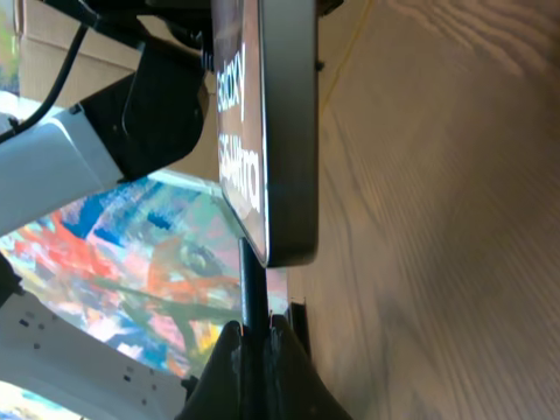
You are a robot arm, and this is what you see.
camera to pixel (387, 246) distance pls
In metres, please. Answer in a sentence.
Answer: From where the picture was taken, pixel (387, 246) is about 0.390 m away.
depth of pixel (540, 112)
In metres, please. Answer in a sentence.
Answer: The z-distance from the camera to pixel (540, 112) is 0.257 m.
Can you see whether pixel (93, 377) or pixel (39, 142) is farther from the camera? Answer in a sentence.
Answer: Between pixel (39, 142) and pixel (93, 377), the one that lies farther from the camera is pixel (93, 377).
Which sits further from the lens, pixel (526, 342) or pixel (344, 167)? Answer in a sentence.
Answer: Of pixel (344, 167) and pixel (526, 342), the one with the larger depth is pixel (344, 167).
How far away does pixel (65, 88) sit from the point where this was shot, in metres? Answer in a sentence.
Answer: The camera is separated from pixel (65, 88) by 0.706 m.
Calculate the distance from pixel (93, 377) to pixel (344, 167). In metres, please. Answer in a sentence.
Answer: distance from pixel (93, 377) to pixel (344, 167) is roughly 0.410 m
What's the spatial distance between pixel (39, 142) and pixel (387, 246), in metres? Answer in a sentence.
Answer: The distance of pixel (39, 142) from pixel (387, 246) is about 0.317 m.
